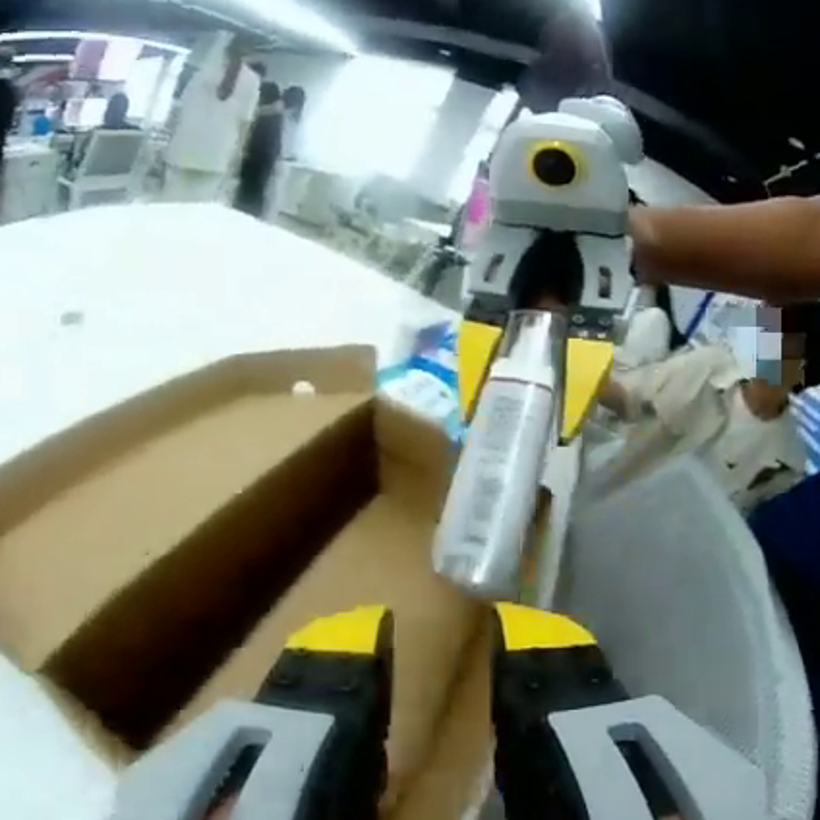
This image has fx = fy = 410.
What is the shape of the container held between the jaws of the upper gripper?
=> Cylindrical
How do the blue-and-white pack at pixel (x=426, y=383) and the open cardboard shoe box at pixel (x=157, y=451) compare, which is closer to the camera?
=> open cardboard shoe box
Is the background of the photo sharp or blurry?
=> Blurry
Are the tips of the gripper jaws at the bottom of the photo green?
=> No, they are yellow.
